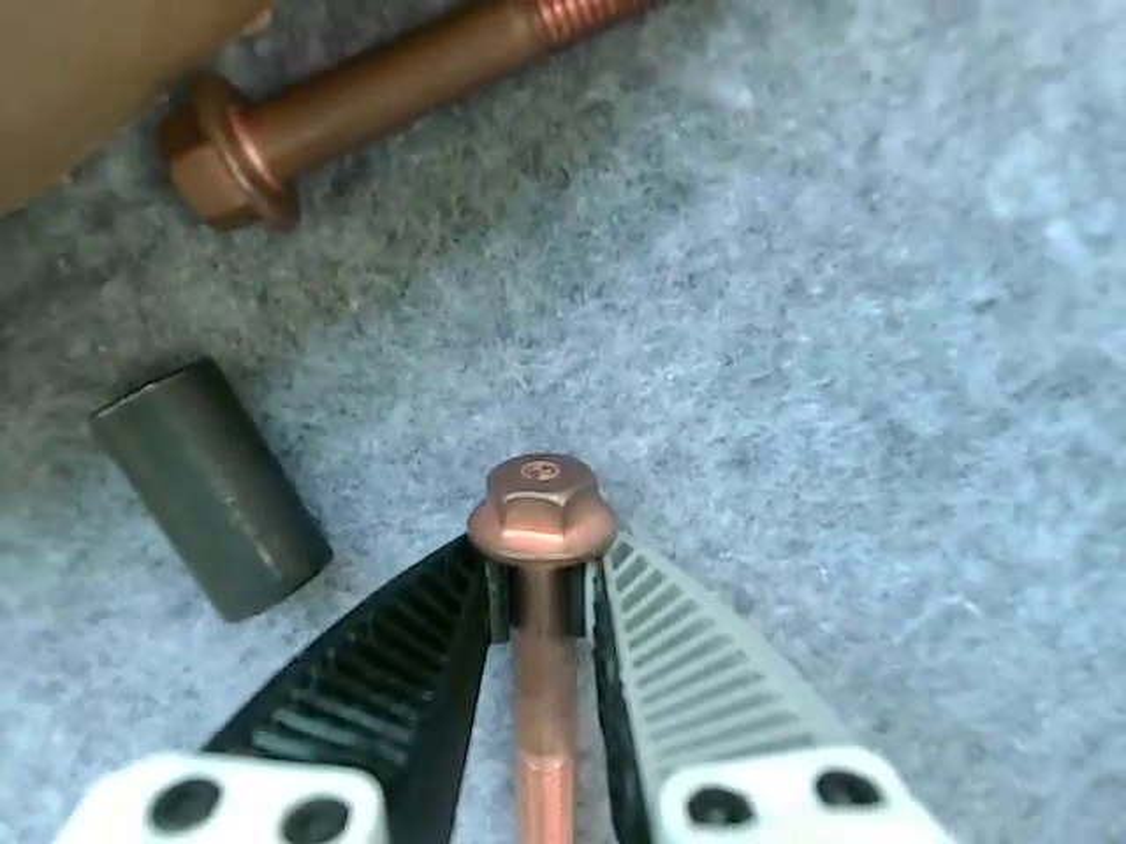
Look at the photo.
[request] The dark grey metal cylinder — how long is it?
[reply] 3.3 cm.
